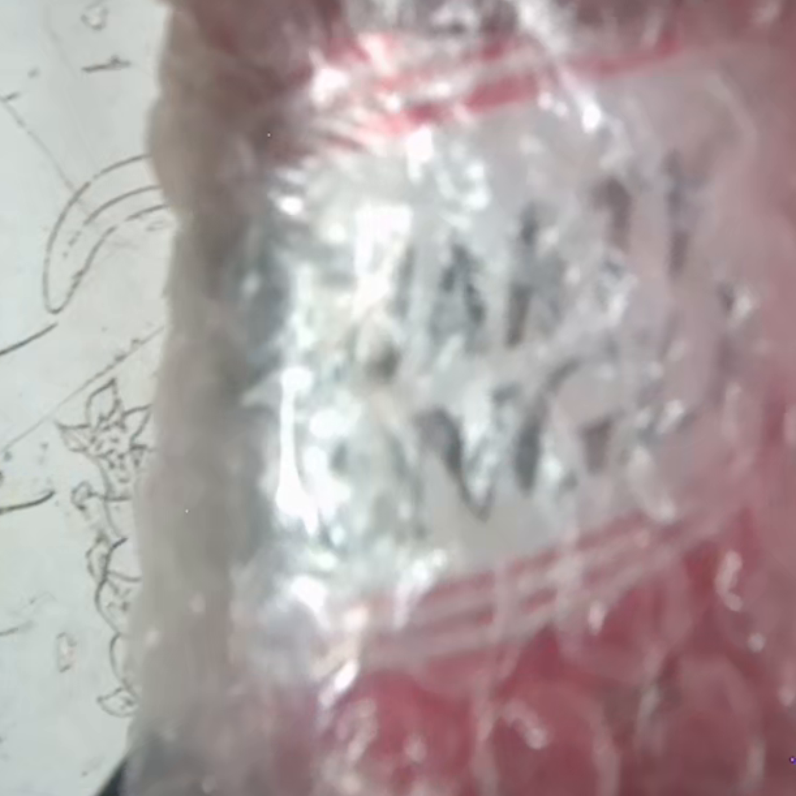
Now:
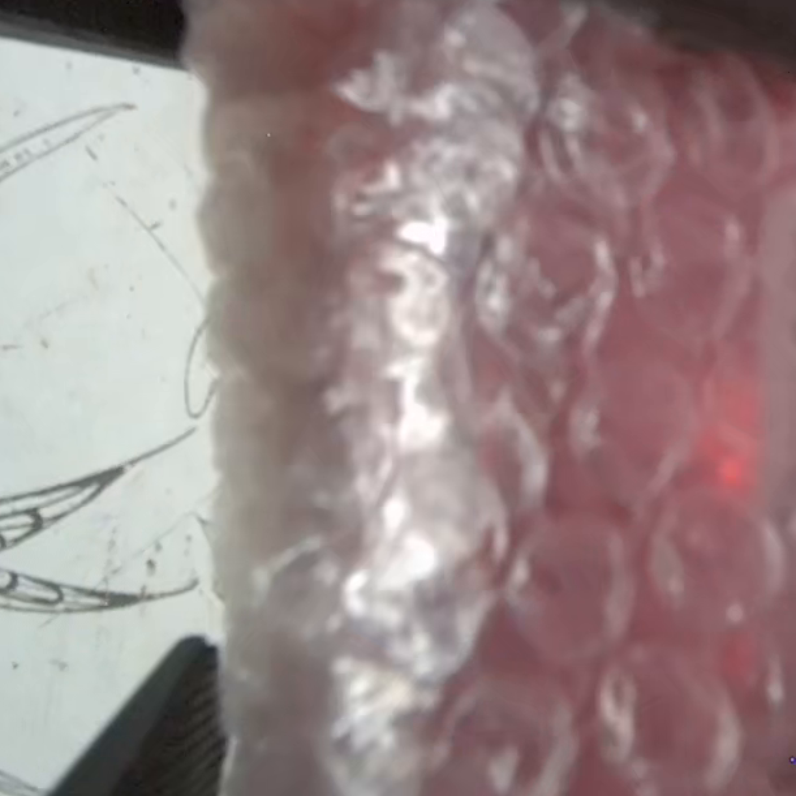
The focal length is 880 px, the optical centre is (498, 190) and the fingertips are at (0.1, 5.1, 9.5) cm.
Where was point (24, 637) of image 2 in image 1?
out of view
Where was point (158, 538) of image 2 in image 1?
[7, 446]
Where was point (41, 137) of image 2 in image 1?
out of view
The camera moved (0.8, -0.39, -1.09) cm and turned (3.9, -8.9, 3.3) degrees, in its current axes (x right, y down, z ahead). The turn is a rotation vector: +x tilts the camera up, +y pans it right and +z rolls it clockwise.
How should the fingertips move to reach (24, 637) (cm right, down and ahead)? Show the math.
Same point in image 1: out of view, so can't triangulate
Depth ≈ 17.4 cm
Right of the camera ≈ -9.4 cm
Down from the camera ≈ 8.3 cm
From the fingertips = (right, down, depth) − fingertips = (-9.4, 8.3, 17.4) − (0.1, 5.1, 9.5) = (-9.5, 3.2, 7.9) cm
Is that point where the fingertips would close? no
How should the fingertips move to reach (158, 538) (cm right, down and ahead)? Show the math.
Same point in image 1: (7, 446)
Lens distortion: small
Without the rotation = (7, 446) rotated by (-3.9, 8.9, -3.3) degrees = (181, 515)
Disparity in x = 181 − 158 = 23 px
Pixels from centre = 181 − 498 = -317 px
Depth = (focal length × move right − pixels from centre × move ahead) ÷ disparity = (880 × 0.8 − (-317) × (-1.09)) ÷ 23 = (704 − 345.53) ÷ 23 = 358.47 ÷ 23 = 15.6 cm
Right of the camera ≈ -6.0 cm
Down from the camera ≈ 5.8 cm
From the fingertips = (right, down, depth) − fingertips = (-6.0, 5.8, 15.6) − (0.1, 5.1, 9.5) = (-6.1, 0.7, 6.1) cm
Is that point where the fingertips would close? no
